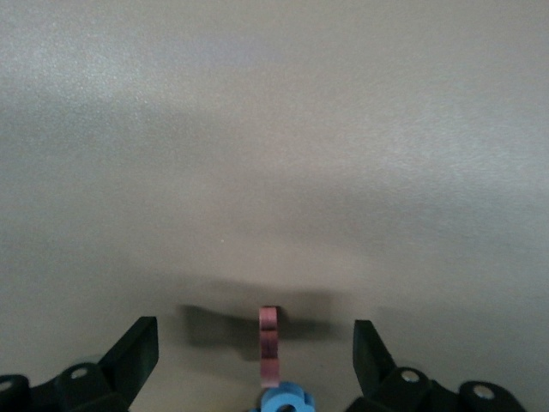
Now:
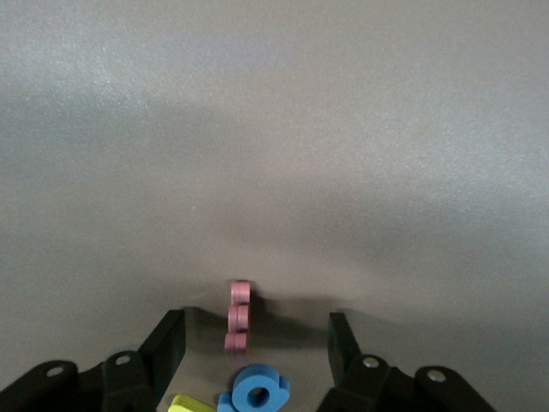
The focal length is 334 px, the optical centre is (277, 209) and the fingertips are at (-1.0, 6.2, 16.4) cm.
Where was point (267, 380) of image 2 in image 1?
[293, 397]
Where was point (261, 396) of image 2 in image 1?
[287, 411]
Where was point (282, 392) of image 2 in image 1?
[308, 408]
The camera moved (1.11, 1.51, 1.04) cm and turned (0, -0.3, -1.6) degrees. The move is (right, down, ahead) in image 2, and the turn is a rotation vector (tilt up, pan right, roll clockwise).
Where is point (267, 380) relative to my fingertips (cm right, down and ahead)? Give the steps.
Same point in image 1: (293, 397)
Lens distortion: small
Without the rotation = (293, 397) rotated by (0, 0.3, 1.6) degrees = (289, 397)
Shift in x = 289 - 267 = 22 px
Pixels from centre = 289 - 277 = 12 px
Depth = (focal length * move right - pixels from centre * move ahead) / shift = (334 * 1.11 - 12 * 1.04) / 22 = (370.74 - 12.48) / 22 = 358.26 / 22 = 16.3 cm
Right of the camera = (x - centre x) * depth / focal length = (267 - 277) * 16.3 / 334 = -0.5 cm
Down from the camera = (y - centre y) * depth / focal length = (380 - 209) * 16.3 / 334 = 8.3 cm
Offset = (right, down, depth) - fingertips = (-0.5, 8.3, 16.3) - (-1.0, 6.2, 16.4) = (0.5, 2.1, -0.1) cm
Is that point where the fingertips would close? no
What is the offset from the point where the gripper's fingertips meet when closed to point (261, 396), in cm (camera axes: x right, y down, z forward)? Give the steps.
Same point in image 1: (287, 411)
Lens distortion: small
Without the rotation = (287, 411) rotated by (0, 0.3, 1.6) degrees = (283, 411)
Shift in x = 283 - 261 = 22 px
Pixels from centre = 283 - 277 = 6 px
Depth = (focal length * move right - pixels from centre * move ahead) / shift = (334 * 1.11 - 6 * 1.04) / 22 = (370.74 - 6.24) / 22 = 364.5 / 22 = 16.6 cm
Right of the camera = (x - centre x) * depth / focal length = (261 - 277) * 16.6 / 334 = -0.8 cm
Down from the camera = (y - centre y) * depth / focal length = (396 - 209) * 16.6 / 334 = 9.3 cm
Offset = (right, down, depth) - fingertips = (-0.8, 9.3, 16.6) - (-1.0, 6.2, 16.4) = (0.2, 3.1, 0.2) cm
Is that point where the fingertips would close? no
